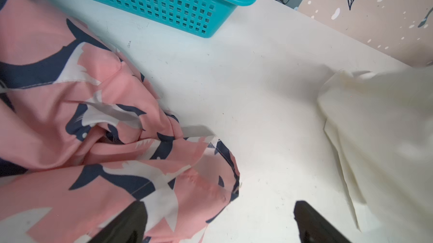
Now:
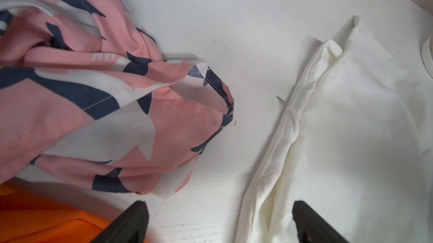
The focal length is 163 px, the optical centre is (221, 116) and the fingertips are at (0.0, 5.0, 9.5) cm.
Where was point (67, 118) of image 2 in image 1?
[119, 201]
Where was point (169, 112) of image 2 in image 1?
[188, 187]
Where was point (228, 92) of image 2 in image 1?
[235, 163]
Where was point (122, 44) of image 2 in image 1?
[155, 129]
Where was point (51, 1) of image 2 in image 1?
[110, 104]
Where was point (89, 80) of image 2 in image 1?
[136, 171]
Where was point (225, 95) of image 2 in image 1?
[232, 164]
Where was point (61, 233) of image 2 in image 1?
out of view
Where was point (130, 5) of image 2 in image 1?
[160, 91]
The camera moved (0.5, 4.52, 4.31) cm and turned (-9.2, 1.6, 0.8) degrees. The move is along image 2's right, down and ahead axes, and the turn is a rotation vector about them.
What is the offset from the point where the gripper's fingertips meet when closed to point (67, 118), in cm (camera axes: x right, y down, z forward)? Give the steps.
Match in image 1: (119, 201)
Lens distortion: small, but non-square pixels can throw off triangulation
Depth: about 10.4 cm
Right of the camera = (x - centre x) * depth / focal length = (67 - 221) * 10.4 / 163 = -9.8 cm
Down from the camera = (y - centre y) * depth / focal length = (118 - 116) * 10.4 / 163 = 0.1 cm
Offset = (right, down, depth) - fingertips = (-9.8, 0.1, 10.4) - (0.0, 5.0, 9.5) = (-9.8, -4.9, 0.9) cm
Between the fingers? no
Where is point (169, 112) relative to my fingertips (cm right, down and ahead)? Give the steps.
Match in image 1: (188, 187)
Lens distortion: small, but non-square pixels can throw off triangulation
Depth: about 13.9 cm
Right of the camera = (x - centre x) * depth / focal length = (169 - 221) * 13.9 / 163 = -4.4 cm
Down from the camera = (y - centre y) * depth / focal length = (112 - 116) * 13.9 / 163 = -0.3 cm
Offset = (right, down, depth) - fingertips = (-4.4, -0.3, 13.9) - (0.0, 5.0, 9.5) = (-4.4, -5.3, 4.4) cm
Between the fingers? no
